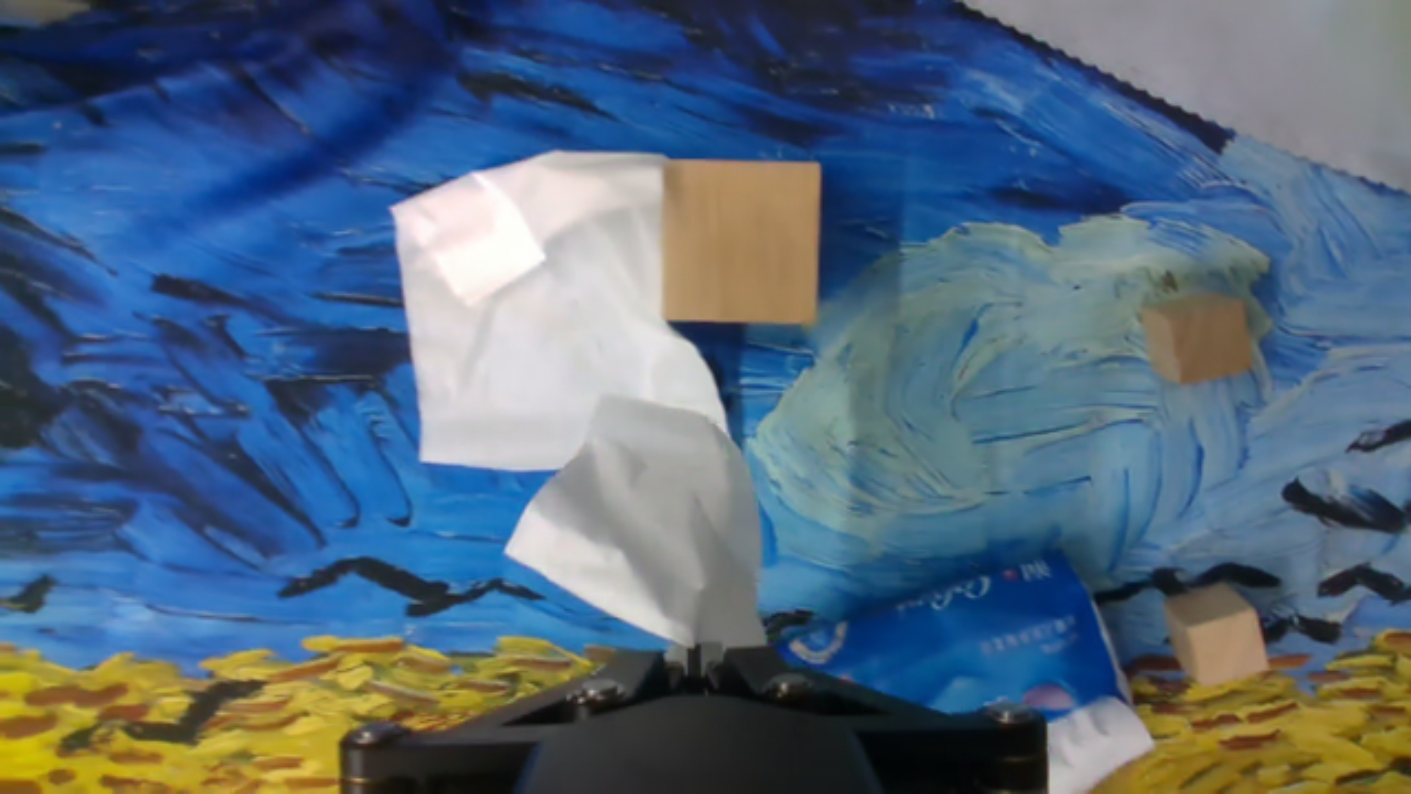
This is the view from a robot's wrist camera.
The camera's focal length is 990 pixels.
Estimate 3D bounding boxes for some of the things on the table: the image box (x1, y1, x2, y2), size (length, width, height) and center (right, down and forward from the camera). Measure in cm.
- wooden block: [1142, 293, 1252, 384], [3.2, 3.2, 2.9], [20.1, -2.6, 41.2] cm
- wooden block: [1164, 584, 1268, 686], [3.3, 3.2, 3.0], [22.2, 10.3, 44.2] cm

